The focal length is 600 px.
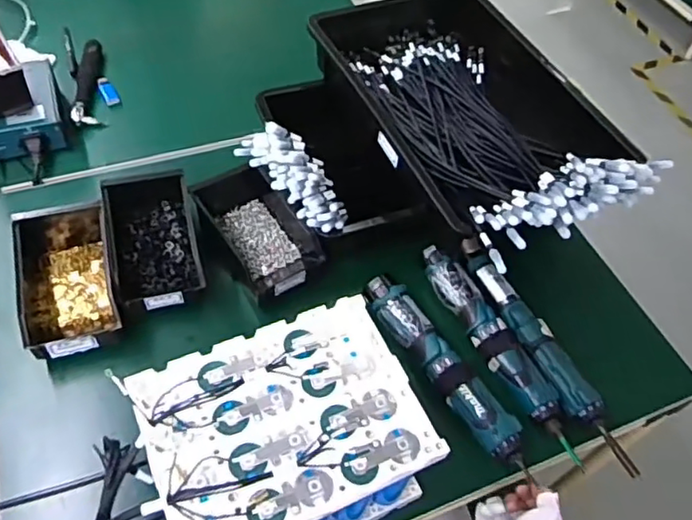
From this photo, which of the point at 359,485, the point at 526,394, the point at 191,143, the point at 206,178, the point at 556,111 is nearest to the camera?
the point at 359,485

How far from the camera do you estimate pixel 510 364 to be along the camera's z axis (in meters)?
0.714

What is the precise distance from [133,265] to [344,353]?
1.086ft

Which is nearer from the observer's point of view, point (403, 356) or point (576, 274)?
point (403, 356)

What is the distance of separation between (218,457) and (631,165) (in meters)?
0.523

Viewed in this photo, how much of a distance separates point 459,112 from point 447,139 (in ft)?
0.172

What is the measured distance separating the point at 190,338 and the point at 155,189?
210 mm

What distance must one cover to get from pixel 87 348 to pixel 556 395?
542 mm

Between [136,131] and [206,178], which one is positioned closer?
[206,178]

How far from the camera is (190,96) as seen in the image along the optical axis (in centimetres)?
102.0

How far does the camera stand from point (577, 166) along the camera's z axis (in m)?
0.664

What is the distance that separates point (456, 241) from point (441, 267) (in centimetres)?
4.0

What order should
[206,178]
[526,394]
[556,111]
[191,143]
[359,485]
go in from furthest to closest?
[556,111] → [191,143] → [206,178] → [526,394] → [359,485]

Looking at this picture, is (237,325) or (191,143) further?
(191,143)

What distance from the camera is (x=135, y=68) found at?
1.035 m

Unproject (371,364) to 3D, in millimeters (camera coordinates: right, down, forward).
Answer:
(25, 100, 573)

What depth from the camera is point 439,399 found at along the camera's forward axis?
0.701 metres

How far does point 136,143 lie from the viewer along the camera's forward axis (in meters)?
0.906

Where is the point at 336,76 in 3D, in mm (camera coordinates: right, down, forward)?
(-14, -255, 834)

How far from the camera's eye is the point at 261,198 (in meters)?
0.853

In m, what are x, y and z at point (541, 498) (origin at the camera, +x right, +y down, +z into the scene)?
(0.206, 0.251, 0.634)

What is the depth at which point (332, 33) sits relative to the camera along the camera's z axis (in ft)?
3.039

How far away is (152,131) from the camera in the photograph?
3.069 feet
